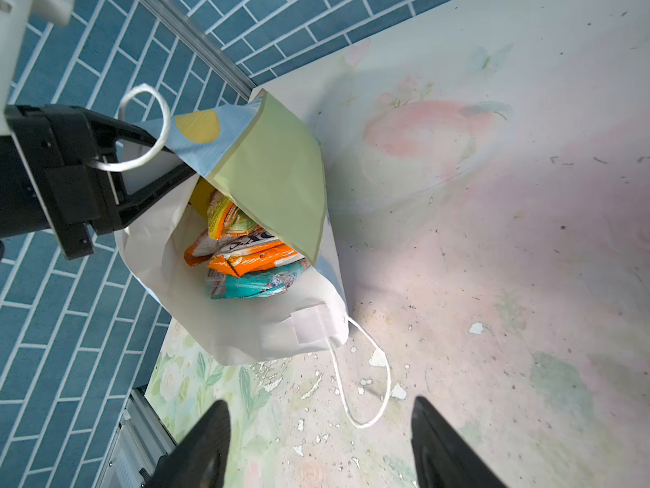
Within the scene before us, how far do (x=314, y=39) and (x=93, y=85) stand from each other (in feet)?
1.379

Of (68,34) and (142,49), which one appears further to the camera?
(142,49)

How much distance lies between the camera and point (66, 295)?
19.36 inches

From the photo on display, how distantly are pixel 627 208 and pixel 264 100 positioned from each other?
307 millimetres

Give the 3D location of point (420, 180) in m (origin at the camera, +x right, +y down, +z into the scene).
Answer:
(0.114, -0.070, 0.336)

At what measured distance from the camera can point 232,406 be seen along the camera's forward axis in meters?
0.398

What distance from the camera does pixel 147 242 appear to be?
21.8 cm

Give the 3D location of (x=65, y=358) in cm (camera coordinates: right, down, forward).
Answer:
(-49.7, 20.4, 49.8)

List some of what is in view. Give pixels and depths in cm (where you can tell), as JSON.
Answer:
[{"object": "white cord handle", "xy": [366, 380]}, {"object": "orange packet", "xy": [252, 258], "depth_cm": 29.2}]

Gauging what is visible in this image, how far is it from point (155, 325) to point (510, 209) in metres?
0.701

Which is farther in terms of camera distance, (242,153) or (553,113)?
(553,113)

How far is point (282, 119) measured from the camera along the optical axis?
0.885 ft

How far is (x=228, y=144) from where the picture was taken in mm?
206

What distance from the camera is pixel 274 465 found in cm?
32.7

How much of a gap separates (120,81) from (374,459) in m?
0.717

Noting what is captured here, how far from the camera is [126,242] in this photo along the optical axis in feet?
0.661

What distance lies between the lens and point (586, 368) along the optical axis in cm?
20.5

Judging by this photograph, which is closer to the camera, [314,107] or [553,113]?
[553,113]
